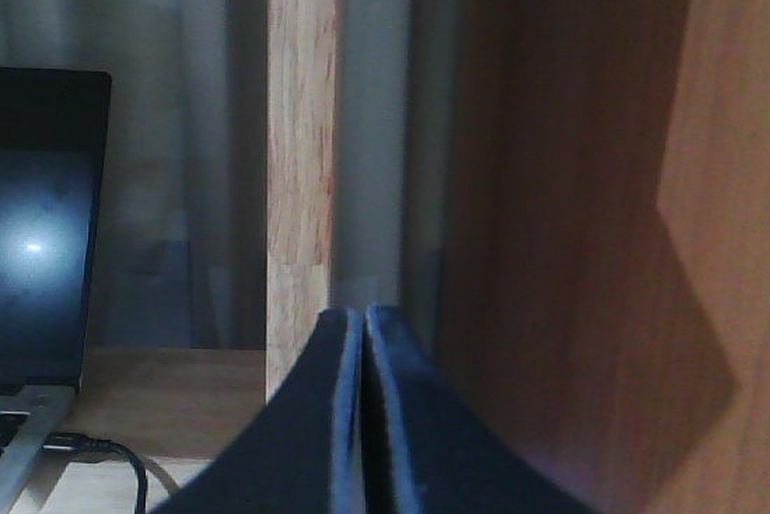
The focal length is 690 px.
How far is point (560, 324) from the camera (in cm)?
43.2
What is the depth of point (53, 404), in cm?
42.8
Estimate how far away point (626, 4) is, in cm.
35.6
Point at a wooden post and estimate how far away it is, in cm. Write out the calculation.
Pixel: (303, 123)
Edges: (268, 133), (334, 133)
Size in pixels = 334 - 268 = 66 px
Actual size: about 2.2 cm
Depth = focal length * actual size / size in pixels = 690 * 2.2 / 66 = 23.0 cm
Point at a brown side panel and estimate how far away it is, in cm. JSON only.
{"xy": [611, 192], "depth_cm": 37.1}
